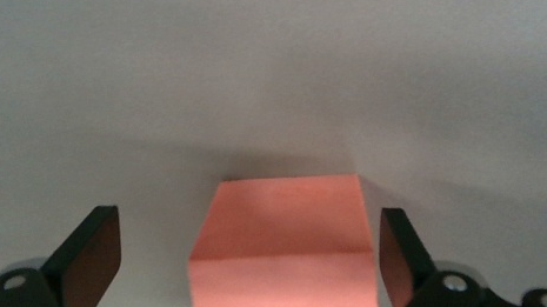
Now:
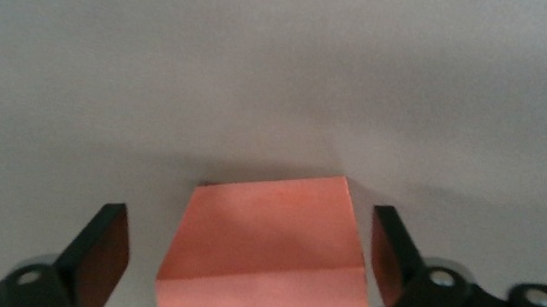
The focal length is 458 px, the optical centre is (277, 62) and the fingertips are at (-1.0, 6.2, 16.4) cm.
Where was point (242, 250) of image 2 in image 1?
[264, 236]
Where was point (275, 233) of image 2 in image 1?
[293, 222]
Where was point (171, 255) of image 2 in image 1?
[201, 239]
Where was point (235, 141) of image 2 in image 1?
[256, 140]
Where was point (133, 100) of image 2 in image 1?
[158, 101]
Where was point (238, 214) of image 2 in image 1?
[259, 206]
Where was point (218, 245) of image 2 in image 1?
[243, 231]
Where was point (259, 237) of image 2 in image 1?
[279, 225]
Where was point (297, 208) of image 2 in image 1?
[313, 201]
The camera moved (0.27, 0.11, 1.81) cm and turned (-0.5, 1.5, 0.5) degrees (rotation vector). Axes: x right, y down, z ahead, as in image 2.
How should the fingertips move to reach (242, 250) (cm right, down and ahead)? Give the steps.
In image 1: (264, 236)
Lens distortion: small
Without the rotation = (264, 236) rotated by (0.5, -1.5, -0.5) degrees = (254, 232)
Parallax in y = 232 - 250 = -18 px
Pixels from centre = 232 - 62 = 170 px
Depth = (focal length · move down - pixels from centre · move ahead) / parallax = (458 · 0.11 - 170 · 1.81) / (-18) = (50.38 - 307.7) / (-18) = -257.32 / (-18) = 14.3 cm
Right of the camera = (x - centre x) · depth / focal length = (242 - 277) · 14.3 / 458 = -1.1 cm
Down from the camera = (y - centre y) · depth / focal length = (250 - 62) · 14.3 / 458 = 5.9 cm
Offset = (right, down, depth) - fingertips = (-1.1, 5.9, 14.3) - (-1.0, 6.2, 16.4) = (-0.1, -0.3, -2.1) cm
Is that point where the fingertips would close? yes
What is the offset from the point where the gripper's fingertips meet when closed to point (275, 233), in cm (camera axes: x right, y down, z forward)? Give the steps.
In image 1: (293, 222)
Lens distortion: small
Without the rotation = (293, 222) rotated by (0.5, -1.5, -0.5) degrees = (282, 217)
Parallax in y = 217 - 233 = -16 px
Pixels from centre = 217 - 62 = 155 px
Depth = (focal length · move down - pixels from centre · move ahead) / parallax = (458 · 0.11 - 155 · 1.81) / (-16) = (50.38 - 280.55) / (-16) = -230.17 / (-16) = 14.4 cm
Right of the camera = (x - centre x) · depth / focal length = (275 - 277) · 14.4 / 458 = -0.1 cm
Down from the camera = (y - centre y) · depth / focal length = (233 - 62) · 14.4 / 458 = 5.4 cm
Offset = (right, down, depth) - fingertips = (-0.1, 5.4, 14.4) - (-1.0, 6.2, 16.4) = (0.9, -0.8, -2.0) cm
Is that point where the fingertips would close? yes
